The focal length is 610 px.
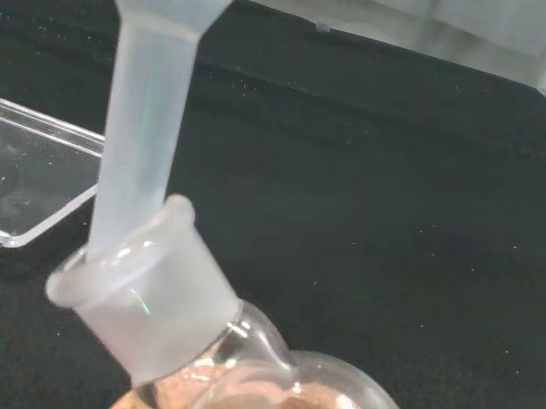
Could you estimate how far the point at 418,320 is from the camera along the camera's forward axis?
240mm

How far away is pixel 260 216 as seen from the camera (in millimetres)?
281

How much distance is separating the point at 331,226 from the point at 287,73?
25.5cm

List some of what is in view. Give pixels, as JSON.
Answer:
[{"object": "funnel", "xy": [152, 119]}, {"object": "round-bottom flask", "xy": [261, 369]}]

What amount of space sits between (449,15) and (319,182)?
0.862 meters

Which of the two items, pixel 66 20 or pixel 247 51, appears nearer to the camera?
pixel 66 20

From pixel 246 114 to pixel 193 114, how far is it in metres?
0.041

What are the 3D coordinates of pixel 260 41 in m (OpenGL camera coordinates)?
(-0.011, 0.156, -0.589)

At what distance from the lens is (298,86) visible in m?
0.488

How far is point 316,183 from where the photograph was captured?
329mm

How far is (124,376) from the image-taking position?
17.5 cm

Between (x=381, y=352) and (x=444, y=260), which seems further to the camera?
(x=444, y=260)

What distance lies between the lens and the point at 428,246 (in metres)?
0.299

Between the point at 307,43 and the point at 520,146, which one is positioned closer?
the point at 520,146

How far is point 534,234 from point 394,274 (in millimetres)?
128

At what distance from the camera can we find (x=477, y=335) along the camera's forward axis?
24.2 cm

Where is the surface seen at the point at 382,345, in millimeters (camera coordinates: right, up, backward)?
(39, -51, -219)

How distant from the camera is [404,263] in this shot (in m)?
0.277
